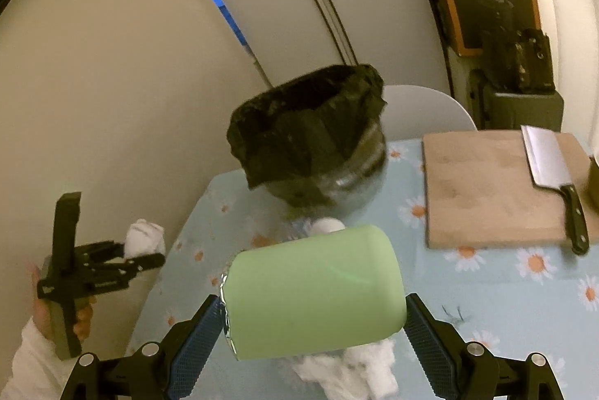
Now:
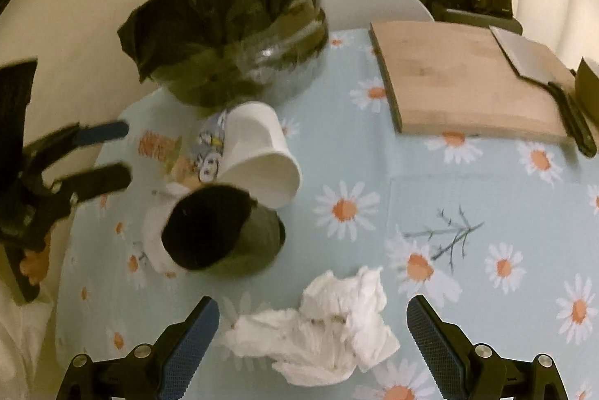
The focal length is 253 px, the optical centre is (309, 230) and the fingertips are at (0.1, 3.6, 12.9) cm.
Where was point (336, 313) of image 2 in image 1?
[362, 362]
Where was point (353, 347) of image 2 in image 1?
[367, 382]
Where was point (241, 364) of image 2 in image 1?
[297, 388]
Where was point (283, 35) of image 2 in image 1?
[353, 168]
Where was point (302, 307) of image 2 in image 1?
[344, 356]
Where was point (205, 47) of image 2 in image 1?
[298, 176]
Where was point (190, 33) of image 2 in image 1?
[287, 164]
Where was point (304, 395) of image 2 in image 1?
out of view
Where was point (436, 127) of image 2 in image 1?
[454, 244]
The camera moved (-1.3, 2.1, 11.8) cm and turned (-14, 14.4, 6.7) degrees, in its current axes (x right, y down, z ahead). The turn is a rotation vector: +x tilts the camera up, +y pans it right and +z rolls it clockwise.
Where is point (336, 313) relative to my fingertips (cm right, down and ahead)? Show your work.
In image 1: (362, 362)
Lens distortion: too large to triangulate
Depth by eye ≈ 14.1 cm
Right of the camera ≈ 1.5 cm
Down from the camera ≈ 4.8 cm
From the fingertips = (right, down, depth) - fingertips = (1.5, 4.8, 14.1) - (0.1, 3.6, 12.9) = (1.4, 1.2, 1.2) cm
If I closed now, would that point be between the fingertips? maybe
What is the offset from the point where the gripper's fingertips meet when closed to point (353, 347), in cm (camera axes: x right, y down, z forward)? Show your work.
In image 1: (367, 382)
Lens distortion: too large to triangulate
Depth by eye ≈ 13.8 cm
Right of the camera ≈ 2.6 cm
Down from the camera ≈ 7.0 cm
From the fingertips = (right, down, depth) - fingertips = (2.6, 7.0, 13.8) - (0.1, 3.6, 12.9) = (2.5, 3.4, 0.9) cm
If I closed now, would that point be between the fingertips? no
